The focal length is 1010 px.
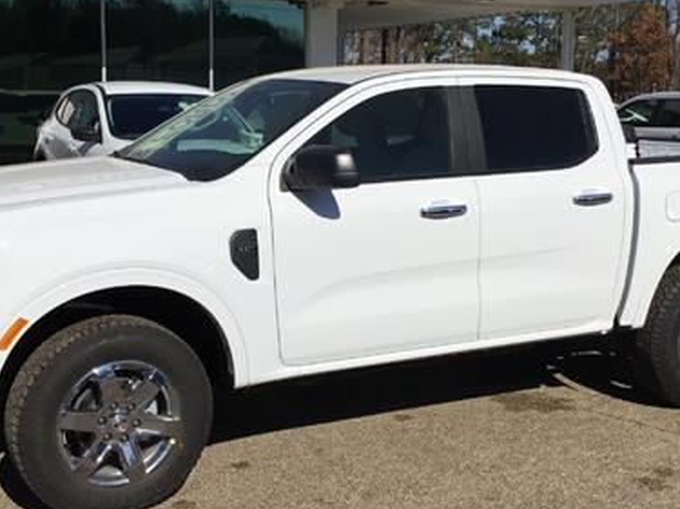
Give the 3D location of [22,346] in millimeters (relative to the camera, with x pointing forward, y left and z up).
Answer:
(4056, 1272, -370)

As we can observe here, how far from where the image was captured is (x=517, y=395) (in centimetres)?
573

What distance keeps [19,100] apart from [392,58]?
30852mm

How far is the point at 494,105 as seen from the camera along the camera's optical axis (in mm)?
4879

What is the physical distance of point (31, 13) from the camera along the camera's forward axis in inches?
588

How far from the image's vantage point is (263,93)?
5.00 meters

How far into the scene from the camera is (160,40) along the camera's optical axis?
16.4 metres

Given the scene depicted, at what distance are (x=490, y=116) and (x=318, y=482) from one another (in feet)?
6.21

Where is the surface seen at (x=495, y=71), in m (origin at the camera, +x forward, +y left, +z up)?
(4.99, -0.78, 0.91)

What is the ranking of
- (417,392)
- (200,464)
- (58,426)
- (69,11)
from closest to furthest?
1. (58,426)
2. (200,464)
3. (417,392)
4. (69,11)

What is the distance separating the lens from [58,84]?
15.4 m

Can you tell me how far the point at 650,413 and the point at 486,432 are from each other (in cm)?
96

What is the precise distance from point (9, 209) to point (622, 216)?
2.94 meters

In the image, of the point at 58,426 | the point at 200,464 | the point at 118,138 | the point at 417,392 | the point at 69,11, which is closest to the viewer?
the point at 58,426

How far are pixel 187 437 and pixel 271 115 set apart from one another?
1.52m

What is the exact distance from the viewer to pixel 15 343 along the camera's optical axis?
380cm

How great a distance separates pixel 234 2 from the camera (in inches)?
672

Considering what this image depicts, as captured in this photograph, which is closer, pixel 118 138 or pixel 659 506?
pixel 659 506

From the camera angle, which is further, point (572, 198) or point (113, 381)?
point (572, 198)

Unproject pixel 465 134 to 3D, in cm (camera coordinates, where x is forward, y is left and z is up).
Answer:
(473, -59, 57)

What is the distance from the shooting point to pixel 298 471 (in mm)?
4597

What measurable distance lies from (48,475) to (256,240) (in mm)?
1213

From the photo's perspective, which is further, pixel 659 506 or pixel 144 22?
pixel 144 22
